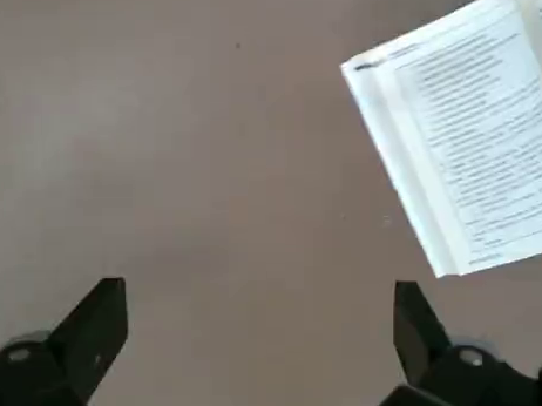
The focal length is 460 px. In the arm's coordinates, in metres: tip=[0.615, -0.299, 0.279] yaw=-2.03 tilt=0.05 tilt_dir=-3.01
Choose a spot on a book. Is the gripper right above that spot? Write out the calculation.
Book: at (510, 114)
Going straight down, the gripper lands at: (275, 143)
Error right in the picture ≈ 0.205 m
Error up in the picture ≈ 0.031 m
Picture right, in the arm's axes = (cos(yaw), sin(yaw)) = (cos(-2.03), sin(-2.03)) = (-0.443, -0.896)
Picture up, in the arm's axes = (-sin(yaw), cos(yaw)) = (0.896, -0.443)
Move = error right · picture right + error up · picture up = 0.205 · (-0.443, -0.896) + 0.031 · (0.896, -0.443) = (-0.063, -0.197) m
Target = tip + move = (0.615, -0.299) + (-0.063, -0.197) = (0.552, -0.496) m
Distance to move = √((-0.063)² + (-0.197)²) = 0.207 m
Lined up (within 0.02 m)? 0.207 ≥ 0.02, so no
